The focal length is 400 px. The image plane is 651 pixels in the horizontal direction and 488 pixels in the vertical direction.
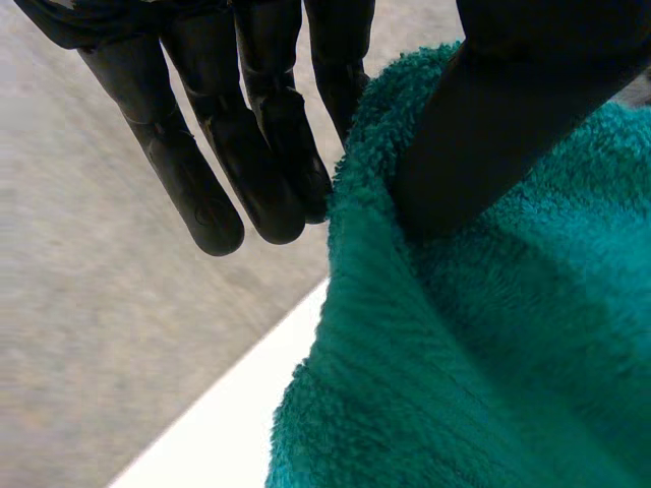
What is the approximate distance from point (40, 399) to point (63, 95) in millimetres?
433

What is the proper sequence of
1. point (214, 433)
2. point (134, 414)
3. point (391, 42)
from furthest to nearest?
point (391, 42), point (134, 414), point (214, 433)

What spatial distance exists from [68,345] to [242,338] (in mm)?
252

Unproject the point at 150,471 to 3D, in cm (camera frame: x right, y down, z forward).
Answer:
(-23.4, 29.7, 52.5)

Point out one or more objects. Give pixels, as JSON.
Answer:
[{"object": "towel", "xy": [488, 356]}]

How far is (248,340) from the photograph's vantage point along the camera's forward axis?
680 millimetres

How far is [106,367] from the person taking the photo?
1.927ft

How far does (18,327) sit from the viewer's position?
54.2 centimetres

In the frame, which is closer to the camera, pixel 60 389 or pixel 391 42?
pixel 60 389

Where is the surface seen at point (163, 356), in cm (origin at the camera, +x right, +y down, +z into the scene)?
(-25.5, 17.0, 62.2)

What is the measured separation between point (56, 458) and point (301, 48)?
2.507ft

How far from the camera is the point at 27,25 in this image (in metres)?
0.56

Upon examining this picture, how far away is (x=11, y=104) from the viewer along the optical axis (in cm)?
54.4

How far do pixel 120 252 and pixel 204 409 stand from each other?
0.870 feet

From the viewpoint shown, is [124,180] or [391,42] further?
[391,42]

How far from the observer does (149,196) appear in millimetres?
617

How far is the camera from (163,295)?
62.3 cm

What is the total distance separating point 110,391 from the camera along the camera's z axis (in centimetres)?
58.9
